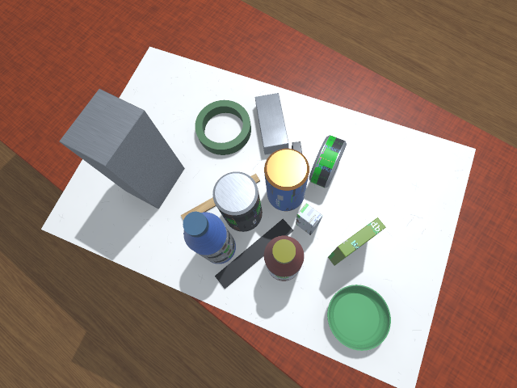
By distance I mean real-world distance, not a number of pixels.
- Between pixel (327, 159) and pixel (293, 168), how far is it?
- 7 centimeters
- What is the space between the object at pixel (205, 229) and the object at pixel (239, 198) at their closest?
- 1 centimeter
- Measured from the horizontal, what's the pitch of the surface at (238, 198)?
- 0 degrees
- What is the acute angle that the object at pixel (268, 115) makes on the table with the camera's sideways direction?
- 81 degrees
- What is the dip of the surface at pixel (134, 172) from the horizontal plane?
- 90 degrees
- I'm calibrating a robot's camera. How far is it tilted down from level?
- 72 degrees
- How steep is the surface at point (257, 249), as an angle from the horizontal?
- 0 degrees
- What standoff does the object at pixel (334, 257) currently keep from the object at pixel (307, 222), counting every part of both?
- 5 centimeters
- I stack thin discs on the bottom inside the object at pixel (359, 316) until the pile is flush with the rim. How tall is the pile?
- 2 centimeters
